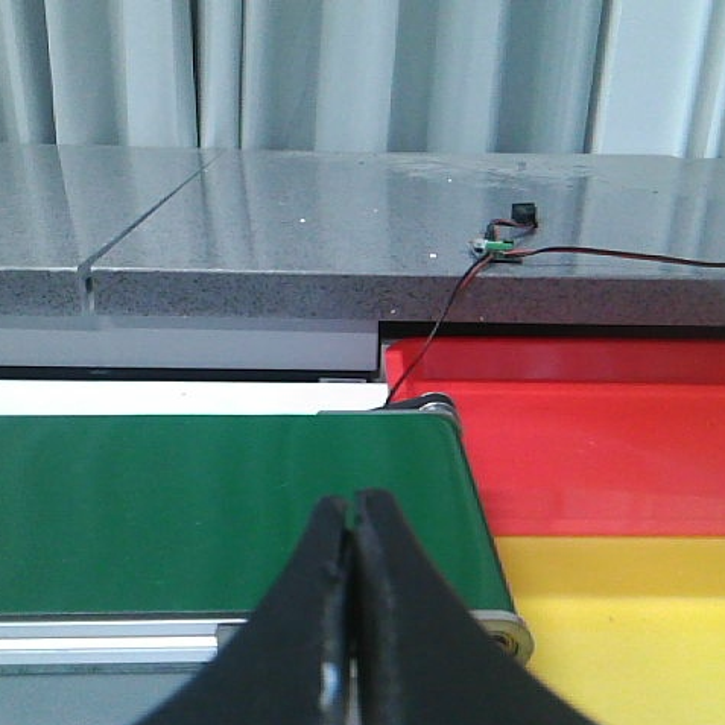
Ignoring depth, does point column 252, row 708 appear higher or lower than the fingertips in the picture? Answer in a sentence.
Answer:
In the picture, point column 252, row 708 appears lower than the fingertips.
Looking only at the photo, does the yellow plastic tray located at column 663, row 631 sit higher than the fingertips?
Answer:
No.
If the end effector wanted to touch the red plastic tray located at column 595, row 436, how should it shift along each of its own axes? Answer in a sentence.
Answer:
Move 165 mm to the right, 171 mm down and 371 mm forward.
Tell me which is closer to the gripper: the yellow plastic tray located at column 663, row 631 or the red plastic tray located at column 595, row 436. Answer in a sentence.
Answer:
Relative to the fingertips, the closer of the yellow plastic tray located at column 663, row 631 and the red plastic tray located at column 595, row 436 is the yellow plastic tray.
